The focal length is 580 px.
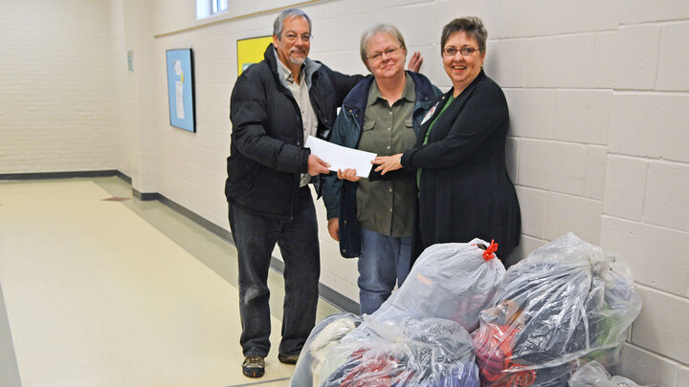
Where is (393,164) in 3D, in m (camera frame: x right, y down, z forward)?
(0.20, -0.11, 2.32)

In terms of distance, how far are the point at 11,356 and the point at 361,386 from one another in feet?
7.78

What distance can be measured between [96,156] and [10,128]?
4.02ft

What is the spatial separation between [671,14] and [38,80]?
349 inches

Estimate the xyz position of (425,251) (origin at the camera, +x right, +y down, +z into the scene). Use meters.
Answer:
(0.28, 0.20, 1.99)

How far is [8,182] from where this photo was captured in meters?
8.55

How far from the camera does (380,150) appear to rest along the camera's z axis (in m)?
2.45

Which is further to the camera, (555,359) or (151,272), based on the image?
(151,272)

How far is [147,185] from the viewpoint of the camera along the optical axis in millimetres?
7441

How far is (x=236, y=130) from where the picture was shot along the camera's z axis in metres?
2.61

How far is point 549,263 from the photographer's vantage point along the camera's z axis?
6.15 feet

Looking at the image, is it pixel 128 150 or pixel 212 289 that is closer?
pixel 212 289

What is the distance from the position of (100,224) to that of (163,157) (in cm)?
137

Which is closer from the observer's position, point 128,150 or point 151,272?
point 151,272

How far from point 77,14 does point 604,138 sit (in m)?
8.67

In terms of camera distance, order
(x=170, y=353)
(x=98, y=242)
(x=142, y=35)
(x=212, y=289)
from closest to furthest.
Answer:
(x=170, y=353) → (x=212, y=289) → (x=98, y=242) → (x=142, y=35)

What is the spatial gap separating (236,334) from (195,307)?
54 centimetres

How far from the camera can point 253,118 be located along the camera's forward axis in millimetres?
2557

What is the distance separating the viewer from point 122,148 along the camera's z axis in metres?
8.98

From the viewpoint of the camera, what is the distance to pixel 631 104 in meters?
1.79

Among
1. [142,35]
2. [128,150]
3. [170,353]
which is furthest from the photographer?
[128,150]

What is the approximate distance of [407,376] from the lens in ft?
5.29

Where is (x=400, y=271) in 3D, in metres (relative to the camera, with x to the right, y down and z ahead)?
(0.25, 0.35, 2.57)
